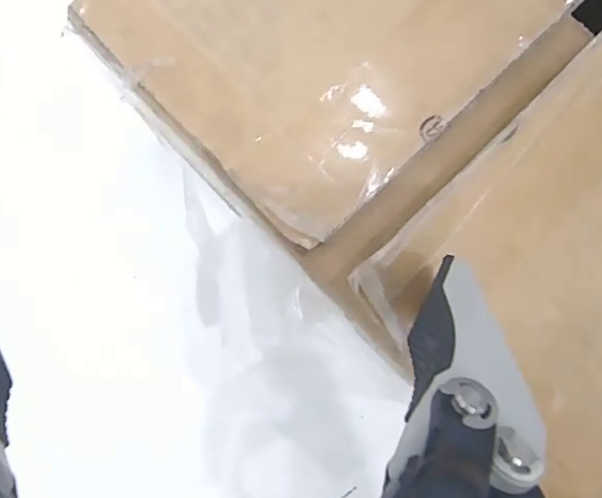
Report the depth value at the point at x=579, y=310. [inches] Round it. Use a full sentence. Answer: The estimated depth of the point at x=579, y=310 from the camera is 6 inches.
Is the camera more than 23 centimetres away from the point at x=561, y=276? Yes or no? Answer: no
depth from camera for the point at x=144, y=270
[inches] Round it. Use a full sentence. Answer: The range from the camera to the point at x=144, y=270 is 12 inches.
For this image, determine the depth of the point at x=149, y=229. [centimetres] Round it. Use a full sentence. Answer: The distance between the lens and the point at x=149, y=229 is 31 centimetres.
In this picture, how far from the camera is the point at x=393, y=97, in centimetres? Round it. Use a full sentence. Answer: The point at x=393, y=97 is at a depth of 16 centimetres.
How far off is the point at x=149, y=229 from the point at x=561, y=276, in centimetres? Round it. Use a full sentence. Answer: The 3D distance between the point at x=561, y=276 and the point at x=149, y=229 comes to 23 centimetres.
